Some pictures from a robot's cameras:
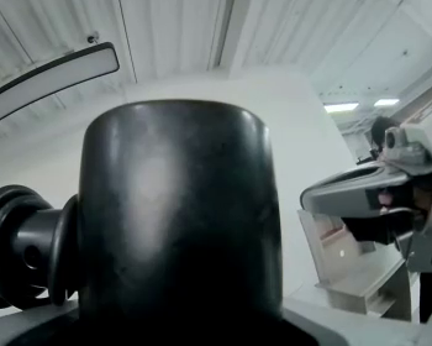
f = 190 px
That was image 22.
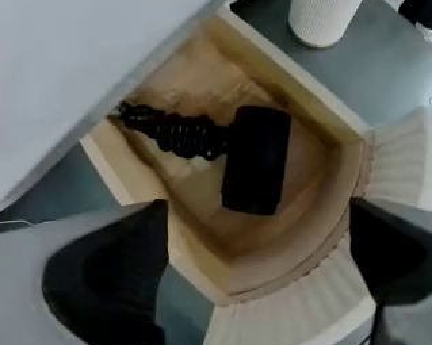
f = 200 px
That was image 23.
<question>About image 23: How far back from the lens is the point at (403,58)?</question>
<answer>Looks like 2.1 ft.</answer>
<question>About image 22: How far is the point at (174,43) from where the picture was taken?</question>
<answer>The camera is 4.8 ft from the point at (174,43).</answer>
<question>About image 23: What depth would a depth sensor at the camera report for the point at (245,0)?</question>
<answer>2.8 ft.</answer>
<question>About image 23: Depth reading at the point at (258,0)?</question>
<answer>2.8 ft, roughly.</answer>
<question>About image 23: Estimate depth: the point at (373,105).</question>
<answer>Roughly 2.3 ft.</answer>
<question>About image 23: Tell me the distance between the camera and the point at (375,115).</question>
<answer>2.3 ft or so.</answer>
